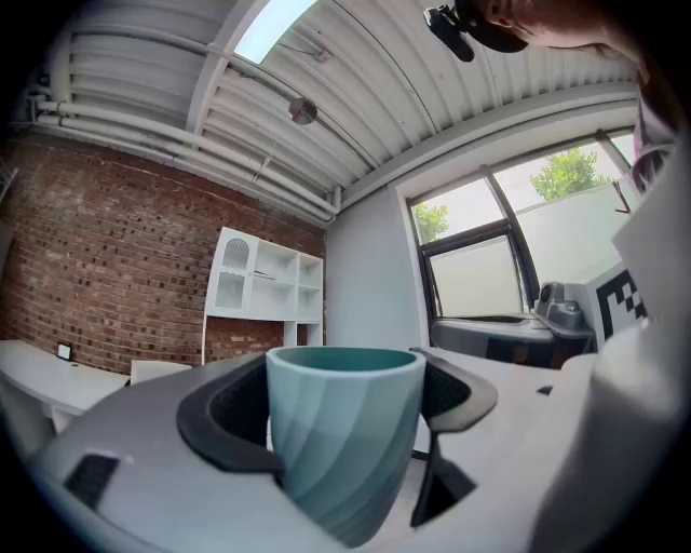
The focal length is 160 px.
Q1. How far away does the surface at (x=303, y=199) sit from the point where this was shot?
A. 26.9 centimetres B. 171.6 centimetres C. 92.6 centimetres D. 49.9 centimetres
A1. B. 171.6 centimetres

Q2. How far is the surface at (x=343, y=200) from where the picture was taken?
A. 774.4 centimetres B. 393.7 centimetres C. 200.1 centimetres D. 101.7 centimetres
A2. C. 200.1 centimetres

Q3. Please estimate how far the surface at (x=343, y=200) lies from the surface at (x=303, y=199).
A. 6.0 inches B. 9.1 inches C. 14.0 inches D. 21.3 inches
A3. D. 21.3 inches

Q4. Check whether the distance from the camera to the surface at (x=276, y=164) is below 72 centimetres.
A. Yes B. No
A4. B. No

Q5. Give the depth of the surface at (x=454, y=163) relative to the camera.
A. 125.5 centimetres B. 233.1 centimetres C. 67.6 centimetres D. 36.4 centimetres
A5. A. 125.5 centimetres

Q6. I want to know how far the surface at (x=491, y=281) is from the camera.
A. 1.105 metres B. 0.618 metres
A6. A. 1.105 metres

